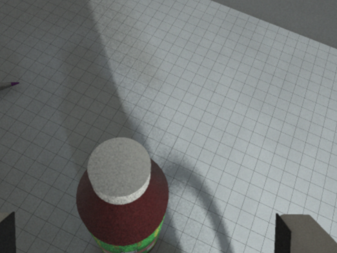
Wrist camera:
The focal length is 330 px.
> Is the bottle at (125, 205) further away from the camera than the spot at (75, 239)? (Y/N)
N
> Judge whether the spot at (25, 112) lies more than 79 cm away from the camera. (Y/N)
N
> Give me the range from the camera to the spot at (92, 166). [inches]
6 in, roughly.
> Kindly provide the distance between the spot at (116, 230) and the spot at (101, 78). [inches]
Roughly 8 in.
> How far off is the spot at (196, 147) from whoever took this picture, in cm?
Approximately 33 cm.
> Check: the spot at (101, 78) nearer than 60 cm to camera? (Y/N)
Y
